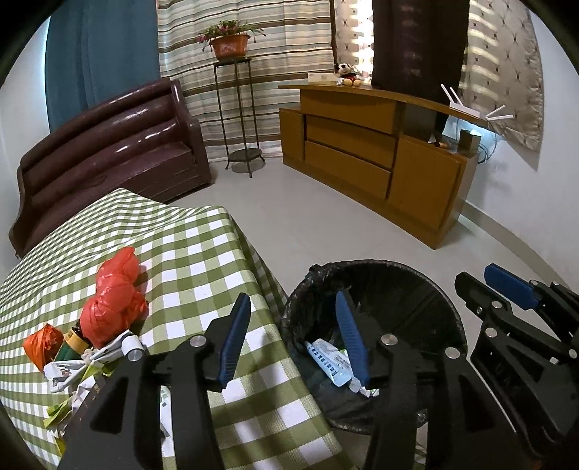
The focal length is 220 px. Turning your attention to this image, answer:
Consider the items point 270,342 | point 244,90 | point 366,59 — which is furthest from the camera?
point 244,90

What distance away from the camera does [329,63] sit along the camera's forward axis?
1.406 meters

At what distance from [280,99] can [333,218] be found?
1.159 m

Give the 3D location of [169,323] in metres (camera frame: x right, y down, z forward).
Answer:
(-0.094, 0.062, 0.143)

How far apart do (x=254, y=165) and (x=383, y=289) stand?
5.533 ft

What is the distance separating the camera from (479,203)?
1043mm

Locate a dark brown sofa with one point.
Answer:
[109, 155]

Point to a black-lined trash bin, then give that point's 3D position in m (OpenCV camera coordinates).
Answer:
(398, 267), at (0.146, 0.034, 0.281)

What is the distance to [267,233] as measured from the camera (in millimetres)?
1150

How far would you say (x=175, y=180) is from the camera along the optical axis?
1405 millimetres

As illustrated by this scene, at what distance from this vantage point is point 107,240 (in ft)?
0.843

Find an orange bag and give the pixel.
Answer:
[43,343]

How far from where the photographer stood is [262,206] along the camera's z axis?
4.394 feet

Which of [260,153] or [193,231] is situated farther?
[260,153]

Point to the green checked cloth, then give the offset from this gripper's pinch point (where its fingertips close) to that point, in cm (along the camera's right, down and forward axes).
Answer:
(181, 253), offset (-11.1, -2.4, 7.3)

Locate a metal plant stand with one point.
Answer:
(239, 119)

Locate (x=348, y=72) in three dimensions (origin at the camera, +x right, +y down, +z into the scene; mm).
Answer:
(371, -1128, 1112)

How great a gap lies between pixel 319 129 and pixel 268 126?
0.669 m

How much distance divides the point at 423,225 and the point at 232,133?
64.50 inches

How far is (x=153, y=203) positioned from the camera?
0.377 m

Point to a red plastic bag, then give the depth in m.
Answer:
(112, 307), 0.120 m

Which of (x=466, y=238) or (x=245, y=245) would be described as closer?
(x=245, y=245)

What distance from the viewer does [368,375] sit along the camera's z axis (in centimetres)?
6.2
